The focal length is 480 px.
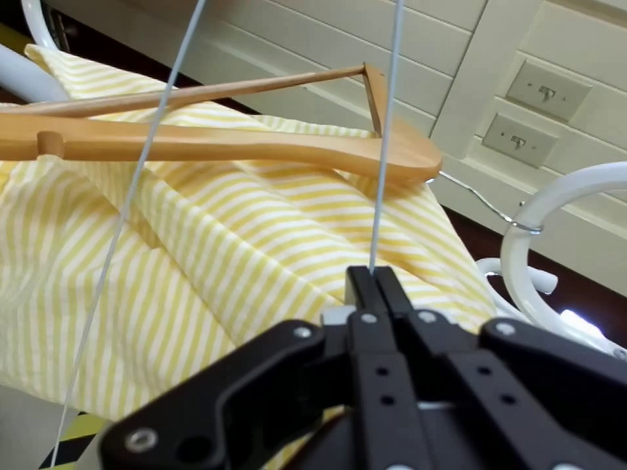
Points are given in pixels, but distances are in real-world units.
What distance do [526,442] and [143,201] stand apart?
0.213 m

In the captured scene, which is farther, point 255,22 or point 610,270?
point 255,22

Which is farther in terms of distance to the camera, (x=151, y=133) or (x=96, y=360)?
(x=96, y=360)

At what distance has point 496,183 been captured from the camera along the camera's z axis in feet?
3.291

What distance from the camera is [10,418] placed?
1.431 meters

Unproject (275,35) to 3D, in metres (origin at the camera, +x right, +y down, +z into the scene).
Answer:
(-0.087, -0.459, 1.101)

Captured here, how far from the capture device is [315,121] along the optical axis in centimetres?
115.2

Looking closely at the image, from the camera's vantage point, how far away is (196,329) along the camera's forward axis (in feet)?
0.804

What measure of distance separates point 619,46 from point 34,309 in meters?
0.892

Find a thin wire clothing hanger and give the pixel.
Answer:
(390, 98)

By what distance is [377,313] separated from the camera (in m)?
0.131

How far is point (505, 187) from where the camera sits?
39.24 inches

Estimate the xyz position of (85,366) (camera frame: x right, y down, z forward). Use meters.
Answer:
(-0.126, 0.073, 0.257)

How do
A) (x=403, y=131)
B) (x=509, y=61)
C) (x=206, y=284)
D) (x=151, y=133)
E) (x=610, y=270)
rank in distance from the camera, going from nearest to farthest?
(x=151, y=133) → (x=206, y=284) → (x=403, y=131) → (x=509, y=61) → (x=610, y=270)

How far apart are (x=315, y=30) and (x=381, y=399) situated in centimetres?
106.9

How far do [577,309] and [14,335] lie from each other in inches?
42.73

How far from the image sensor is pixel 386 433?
0.258 feet

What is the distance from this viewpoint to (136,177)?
0.233 m
